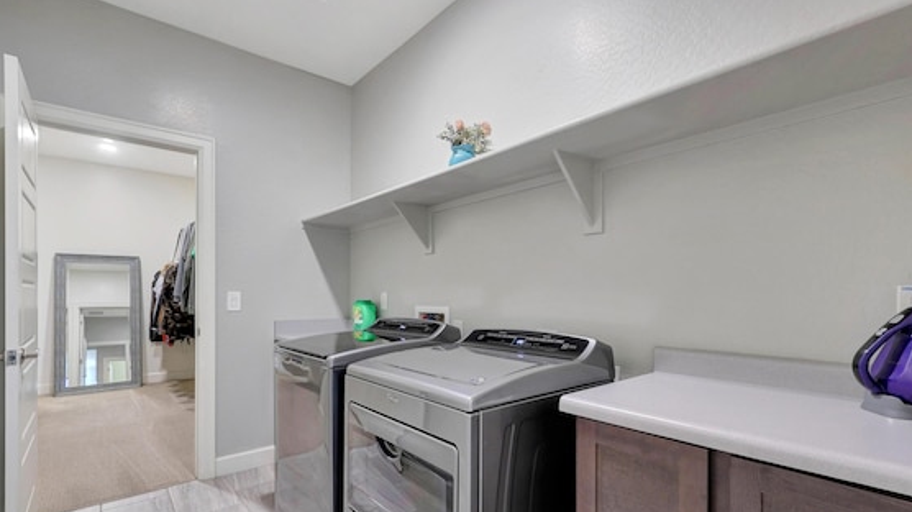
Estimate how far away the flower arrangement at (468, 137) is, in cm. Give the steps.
Edge pixels: (438, 133), (491, 140)
Actual span ≈ 24.1 cm
Span in pixels = √((491 − 438)² + (140 − 133)²) = 53 px
Focal length ≈ 430 px
Depth = focal length × actual span ÷ span in pixels = 430 × 24.1 ÷ 53 = 195.5 cm
